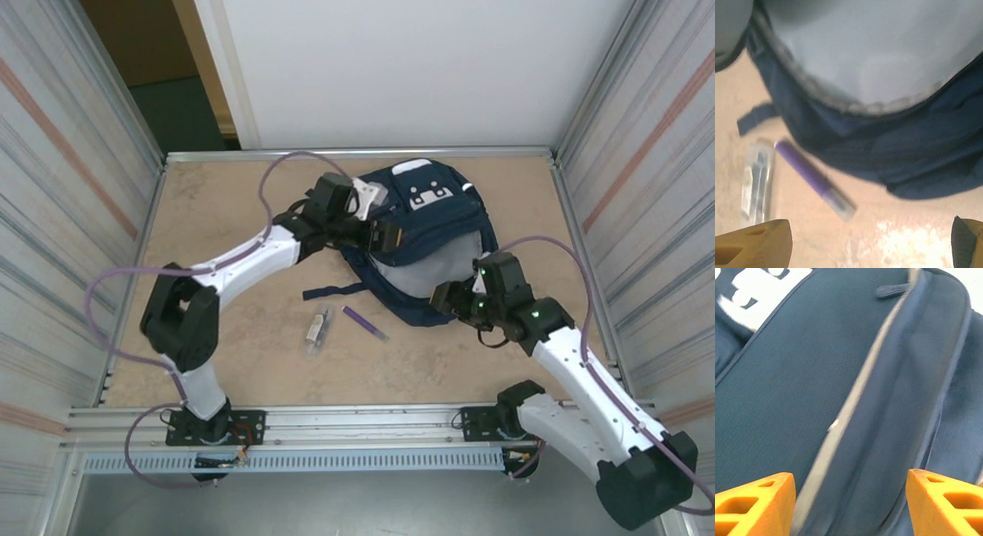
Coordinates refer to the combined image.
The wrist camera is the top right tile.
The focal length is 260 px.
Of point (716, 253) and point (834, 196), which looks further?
point (834, 196)

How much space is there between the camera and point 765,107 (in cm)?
34.2

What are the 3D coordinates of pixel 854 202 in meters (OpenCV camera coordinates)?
(0.006, 0.070, 0.262)

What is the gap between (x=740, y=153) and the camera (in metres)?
0.396

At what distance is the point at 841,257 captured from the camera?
27.5 centimetres

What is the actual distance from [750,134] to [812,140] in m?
0.196

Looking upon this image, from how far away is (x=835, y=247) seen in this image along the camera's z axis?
28.0 centimetres

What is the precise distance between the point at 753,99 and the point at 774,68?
0.144 meters

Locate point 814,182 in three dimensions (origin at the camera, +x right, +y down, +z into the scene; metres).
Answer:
(-0.038, 0.053, 0.285)

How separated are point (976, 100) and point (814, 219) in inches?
9.05

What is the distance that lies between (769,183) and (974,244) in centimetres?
31.6

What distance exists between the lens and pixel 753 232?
0.269 feet

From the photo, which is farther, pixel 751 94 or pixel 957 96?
pixel 751 94

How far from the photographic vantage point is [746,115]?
0.375m

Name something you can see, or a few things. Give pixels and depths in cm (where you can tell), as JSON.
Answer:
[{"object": "bag", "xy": [958, 146]}, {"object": "pen", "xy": [810, 179], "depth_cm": 28.7}]

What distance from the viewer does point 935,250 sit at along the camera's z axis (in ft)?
0.684

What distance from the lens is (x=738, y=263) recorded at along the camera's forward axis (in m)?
0.065
